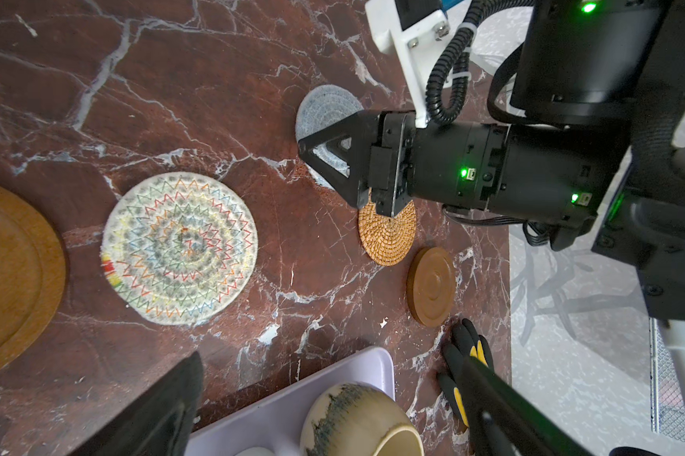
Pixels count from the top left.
- The wooden coaster at (431, 286) — left of the gripper or not?
Options: No | Yes
- No
- Tell me whether the jaws would still fall short of the wooden coaster at (431, 286) once pushed 6.2 inches along their axis.
Options: No | Yes
- Yes
